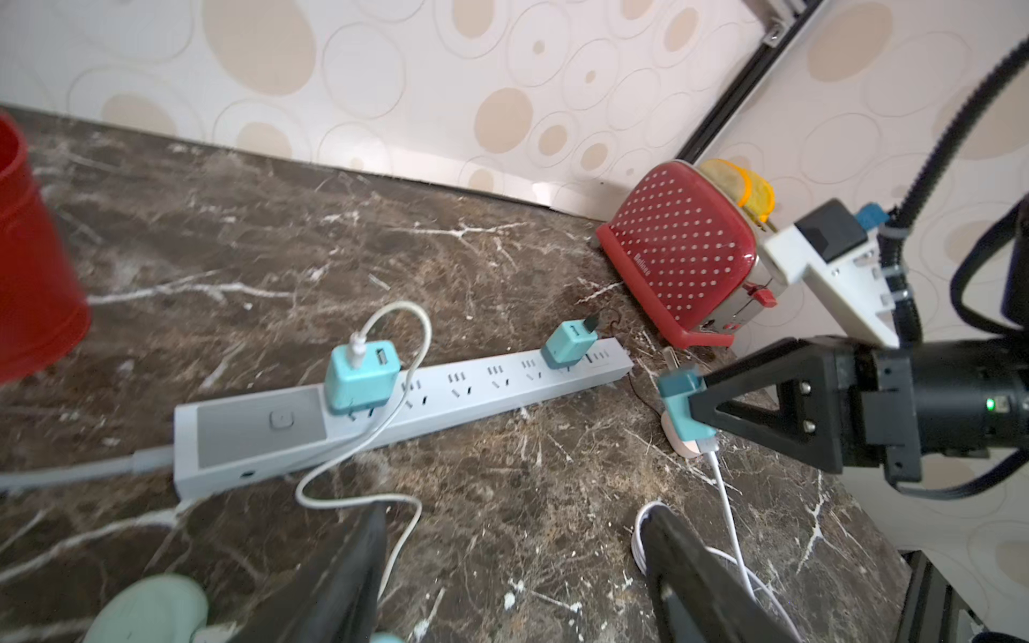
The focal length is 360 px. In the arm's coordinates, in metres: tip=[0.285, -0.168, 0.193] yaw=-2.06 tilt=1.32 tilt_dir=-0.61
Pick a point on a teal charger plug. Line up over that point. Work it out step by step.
Teal charger plug: pixel (682, 413)
Spot straight below the gripper: (372, 640)
Error right in the image ≈ 0.159 m
Error up in the image ≈ 0.110 m
Image right, in the arm's axes = (cos(yaw), sin(yaw)) = (cos(-2.06), sin(-2.06)) = (-0.470, -0.883)
Image up, in the arm's axes = (-sin(yaw), cos(yaw)) = (0.883, -0.470)
Move = error right · image right + error up · image up = 0.159 · (-0.470, -0.883) + 0.110 · (0.883, -0.470) = (0.022, -0.192) m
Goal = tip + move = (0.285, -0.168) + (0.022, -0.192) = (0.307, -0.360) m
Length of the move = √(0.022² + (-0.192)²) = 0.193 m
Already lined up (within 0.02 m)? 0.193 ≥ 0.02, so no
